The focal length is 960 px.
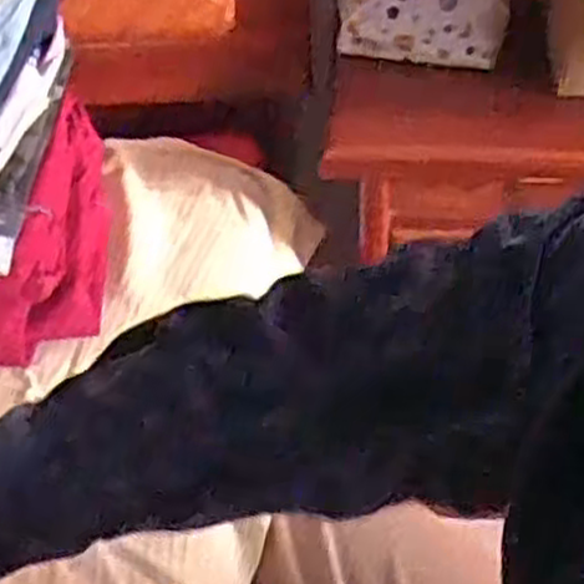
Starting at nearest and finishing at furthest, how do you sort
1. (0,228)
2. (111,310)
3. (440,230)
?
(0,228), (111,310), (440,230)

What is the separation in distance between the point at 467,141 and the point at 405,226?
3.77 inches

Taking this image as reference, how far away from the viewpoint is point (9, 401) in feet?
2.223

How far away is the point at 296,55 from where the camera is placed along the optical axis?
0.779m

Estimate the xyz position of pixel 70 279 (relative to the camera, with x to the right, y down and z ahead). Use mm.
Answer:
(-160, -9, 707)

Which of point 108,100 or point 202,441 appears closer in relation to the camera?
point 202,441

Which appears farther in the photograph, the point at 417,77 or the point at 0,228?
the point at 417,77

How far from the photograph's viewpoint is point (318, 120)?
0.844m

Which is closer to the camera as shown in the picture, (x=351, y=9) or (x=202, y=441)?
(x=202, y=441)

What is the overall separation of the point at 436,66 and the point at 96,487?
45.3 centimetres

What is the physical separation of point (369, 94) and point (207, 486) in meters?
0.401

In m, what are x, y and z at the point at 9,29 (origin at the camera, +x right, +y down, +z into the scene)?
(-0.191, -0.178, 0.666)

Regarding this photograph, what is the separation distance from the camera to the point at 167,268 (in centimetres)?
74.4

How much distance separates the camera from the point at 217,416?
403mm

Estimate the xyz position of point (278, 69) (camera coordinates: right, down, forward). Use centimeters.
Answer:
(-1.1, -18.3, 79.7)

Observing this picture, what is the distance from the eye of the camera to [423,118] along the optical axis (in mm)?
716

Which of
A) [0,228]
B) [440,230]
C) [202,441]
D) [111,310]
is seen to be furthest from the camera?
[440,230]

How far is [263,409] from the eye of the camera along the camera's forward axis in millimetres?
400

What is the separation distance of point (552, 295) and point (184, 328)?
7.34 inches

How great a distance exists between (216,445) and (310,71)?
45.7cm

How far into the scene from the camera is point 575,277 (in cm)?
29.4

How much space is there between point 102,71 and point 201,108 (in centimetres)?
8.8

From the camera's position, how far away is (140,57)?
81.3 centimetres
